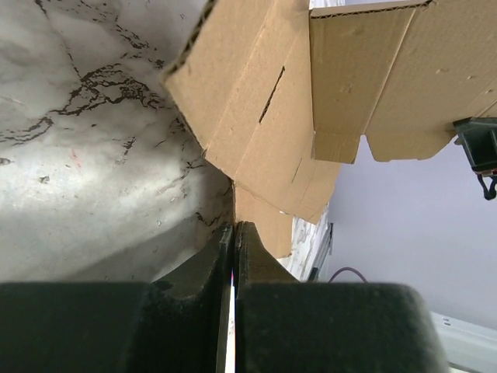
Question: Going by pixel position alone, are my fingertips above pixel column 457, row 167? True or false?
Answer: False.

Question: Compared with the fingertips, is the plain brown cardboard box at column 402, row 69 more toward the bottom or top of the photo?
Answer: Top.

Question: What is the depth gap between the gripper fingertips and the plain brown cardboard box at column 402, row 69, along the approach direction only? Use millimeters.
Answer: About 100 millimeters.

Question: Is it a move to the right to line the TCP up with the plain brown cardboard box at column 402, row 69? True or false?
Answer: True.

